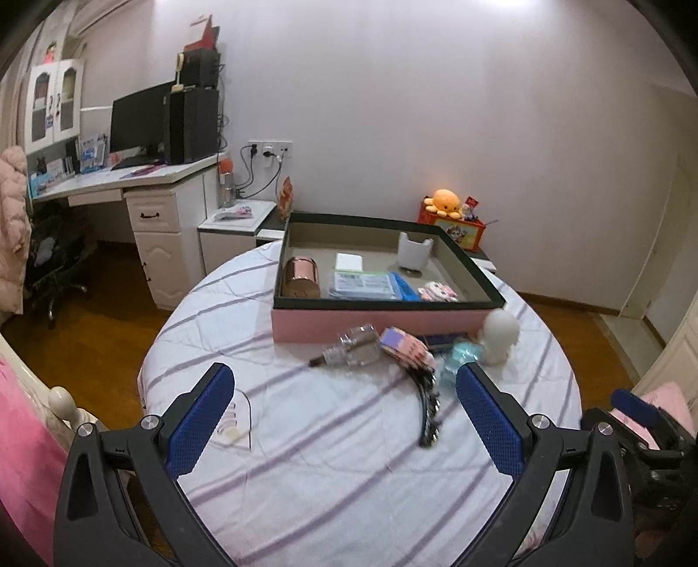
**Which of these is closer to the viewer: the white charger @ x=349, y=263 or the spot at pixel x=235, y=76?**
The white charger @ x=349, y=263

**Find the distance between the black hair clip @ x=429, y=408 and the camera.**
22.4 cm

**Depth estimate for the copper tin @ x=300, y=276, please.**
30.6 cm

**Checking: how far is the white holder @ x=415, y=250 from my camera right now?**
40.9 cm

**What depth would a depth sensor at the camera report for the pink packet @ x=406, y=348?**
24.4 cm

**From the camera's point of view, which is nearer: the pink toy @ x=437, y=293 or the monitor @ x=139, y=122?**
The pink toy

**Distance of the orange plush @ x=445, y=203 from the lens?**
120.0 cm

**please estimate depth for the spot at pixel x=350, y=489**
16.2 cm

